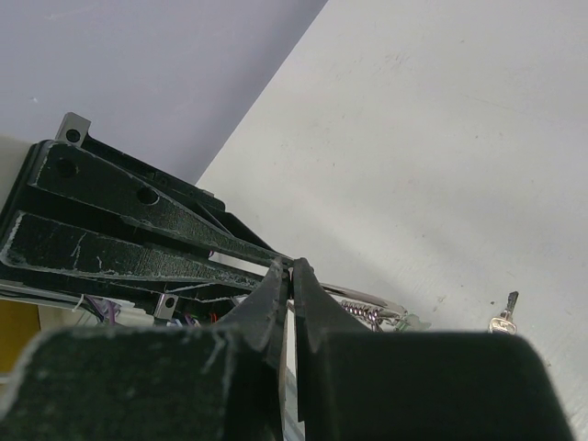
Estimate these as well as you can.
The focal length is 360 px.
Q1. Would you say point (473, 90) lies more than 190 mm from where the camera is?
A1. Yes.

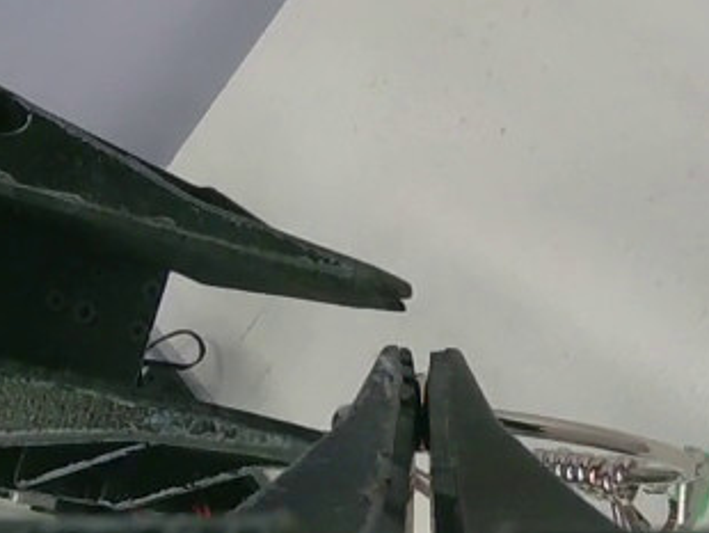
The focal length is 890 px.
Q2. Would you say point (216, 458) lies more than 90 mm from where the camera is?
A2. Yes.

